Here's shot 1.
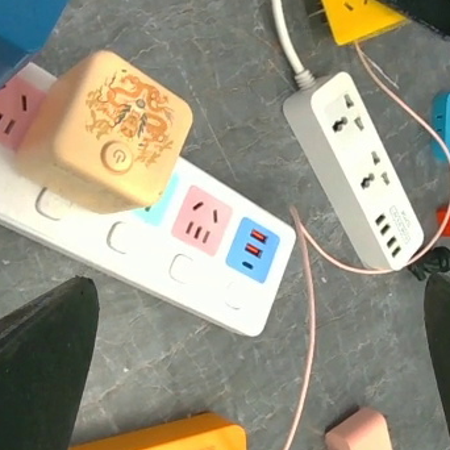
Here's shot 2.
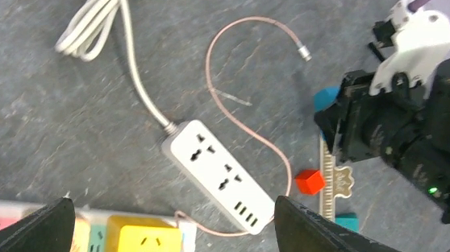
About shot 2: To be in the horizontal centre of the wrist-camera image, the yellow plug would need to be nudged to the right.
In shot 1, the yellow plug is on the right.
